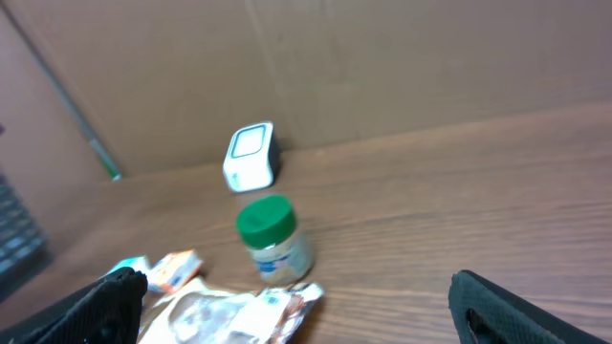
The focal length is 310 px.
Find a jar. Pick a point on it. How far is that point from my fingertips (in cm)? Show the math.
Where the fingertips would meet: at (302, 284), depth: about 9.5 cm
Jar: at (273, 237), depth: about 31.8 cm
Forward = object depth - fingertip depth = 31.8 - 9.5 = 22.3 cm
Right of the fingertips: about -3.1 cm
Down from the fingertips: about 3.4 cm
Straight-line distance = sqrt(forward^2 + right^2 + down^2) = sqrt(22.3^2 + (-3.1)^2 + 3.4^2) = 22.8 cm
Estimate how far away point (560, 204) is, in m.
0.33
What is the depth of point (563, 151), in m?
0.40
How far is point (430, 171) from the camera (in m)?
0.46
